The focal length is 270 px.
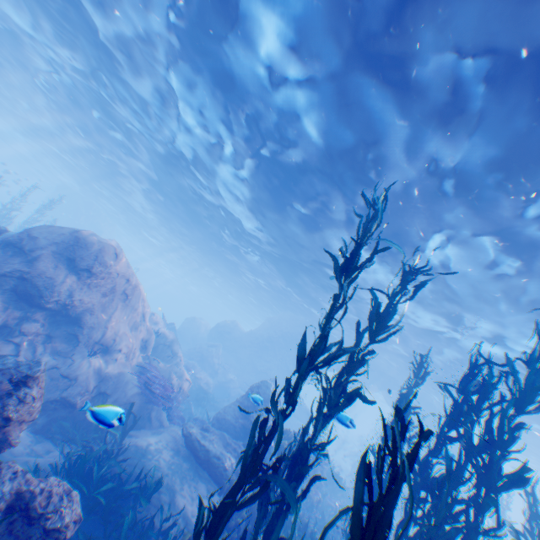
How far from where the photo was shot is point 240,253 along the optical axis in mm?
25609

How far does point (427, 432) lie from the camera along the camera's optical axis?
9.02ft

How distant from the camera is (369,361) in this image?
28281 millimetres

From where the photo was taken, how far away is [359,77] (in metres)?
7.93

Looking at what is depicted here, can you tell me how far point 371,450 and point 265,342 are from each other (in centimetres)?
2392

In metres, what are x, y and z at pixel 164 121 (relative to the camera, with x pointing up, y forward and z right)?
(8.26, 14.98, -5.83)

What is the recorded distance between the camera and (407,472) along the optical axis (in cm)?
255

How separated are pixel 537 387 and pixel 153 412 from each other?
39.5 ft

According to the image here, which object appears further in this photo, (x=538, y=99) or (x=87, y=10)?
(x=87, y=10)

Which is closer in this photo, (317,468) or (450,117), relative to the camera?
(450,117)

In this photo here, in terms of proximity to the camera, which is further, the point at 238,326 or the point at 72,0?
the point at 238,326

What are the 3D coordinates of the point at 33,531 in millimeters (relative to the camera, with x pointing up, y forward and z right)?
(-4109, 4234, -3712)

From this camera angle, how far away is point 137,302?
13.2 meters

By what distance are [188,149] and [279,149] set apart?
6.85 metres

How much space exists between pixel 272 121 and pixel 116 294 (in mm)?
9790

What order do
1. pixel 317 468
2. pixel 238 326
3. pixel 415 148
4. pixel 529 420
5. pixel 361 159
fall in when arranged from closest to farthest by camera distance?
pixel 415 148
pixel 361 159
pixel 317 468
pixel 529 420
pixel 238 326

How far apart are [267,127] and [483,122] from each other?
24.5 feet

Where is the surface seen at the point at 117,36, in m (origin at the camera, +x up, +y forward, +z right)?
(10.21, 11.81, -6.66)

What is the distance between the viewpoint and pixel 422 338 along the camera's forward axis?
765 inches

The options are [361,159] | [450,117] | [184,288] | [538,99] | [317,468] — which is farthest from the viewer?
[184,288]

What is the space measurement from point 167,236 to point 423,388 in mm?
35080

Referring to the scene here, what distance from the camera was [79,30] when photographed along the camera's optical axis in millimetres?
12820

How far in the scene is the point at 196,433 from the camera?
979 cm
